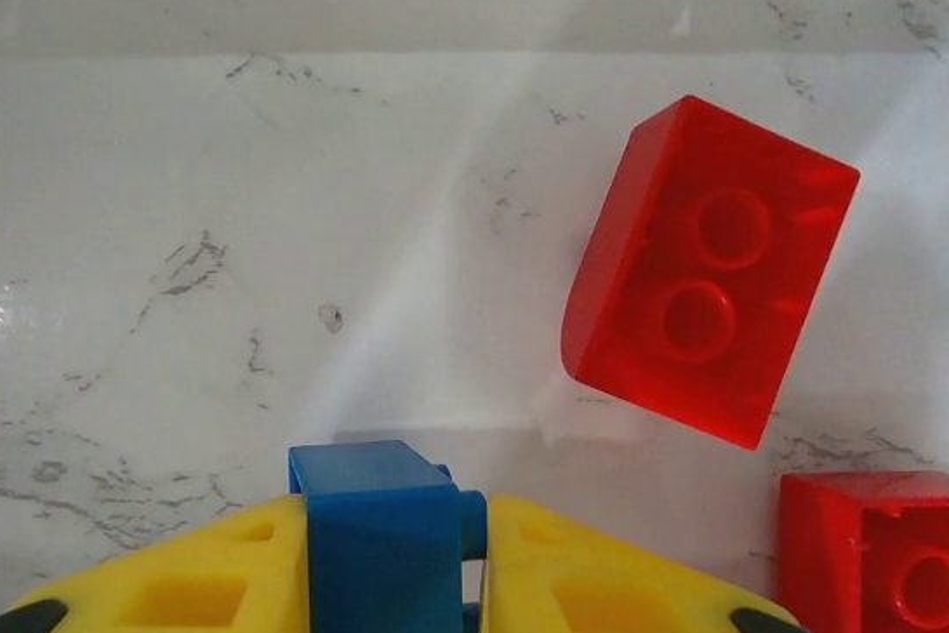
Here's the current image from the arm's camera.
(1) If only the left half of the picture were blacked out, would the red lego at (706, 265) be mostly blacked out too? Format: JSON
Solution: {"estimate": "no"}
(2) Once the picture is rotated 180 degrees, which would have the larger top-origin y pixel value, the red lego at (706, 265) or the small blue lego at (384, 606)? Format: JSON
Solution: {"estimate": "the red lego"}
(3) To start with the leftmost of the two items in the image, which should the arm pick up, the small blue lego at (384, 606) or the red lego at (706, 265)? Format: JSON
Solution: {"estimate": "the small blue lego"}
